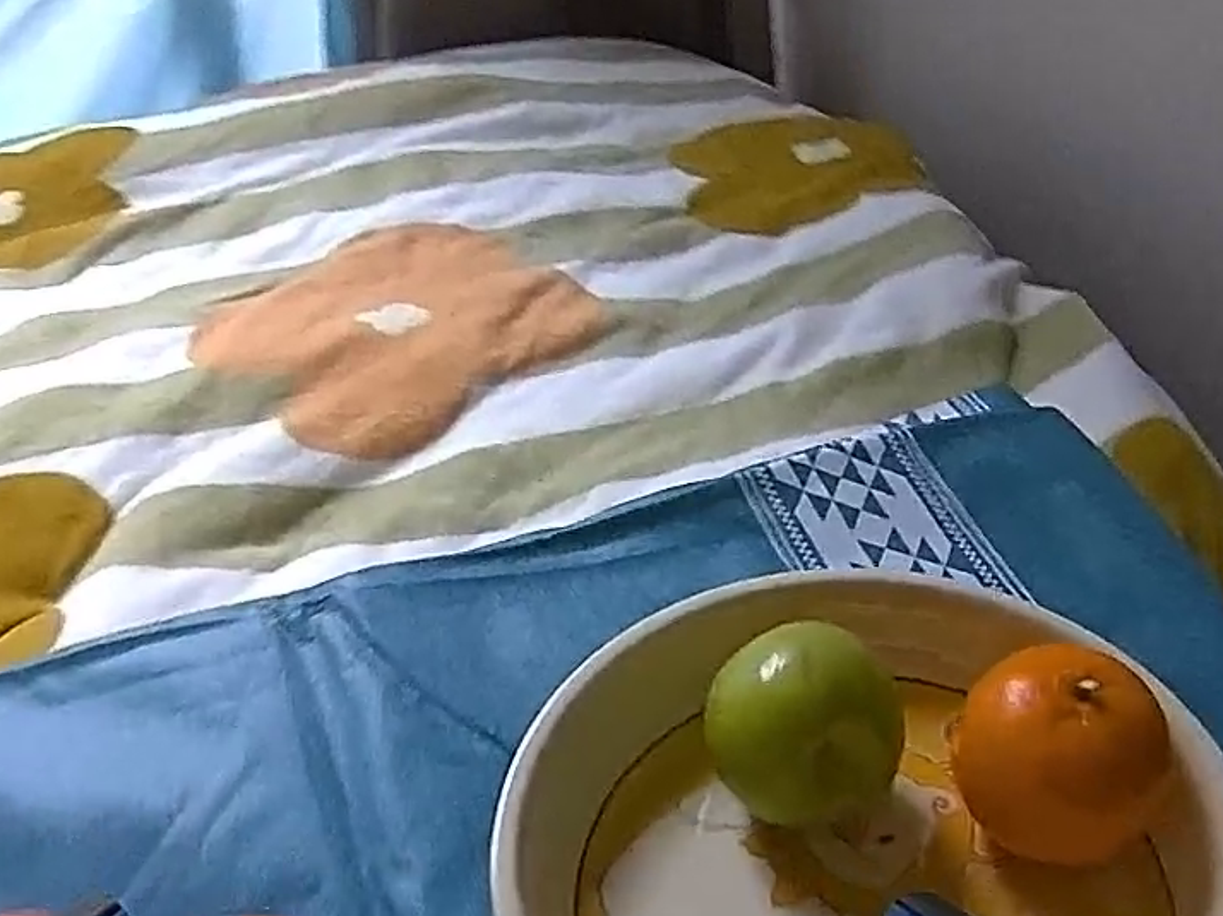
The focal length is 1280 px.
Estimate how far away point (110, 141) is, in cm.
113.3
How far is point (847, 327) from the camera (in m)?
0.840
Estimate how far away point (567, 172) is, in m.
1.053
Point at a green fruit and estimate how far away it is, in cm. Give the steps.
Pixel: (800, 718)
Opposite edges: (769, 630), (837, 815)
Apparent size = sqrt((837 - 769)^2 + (815 - 630)^2) = 197 px
Actual size ≈ 5.0 cm
Depth = focal length * actual size / apparent size = 1280 * 5.0 / 197 = 32.5 cm
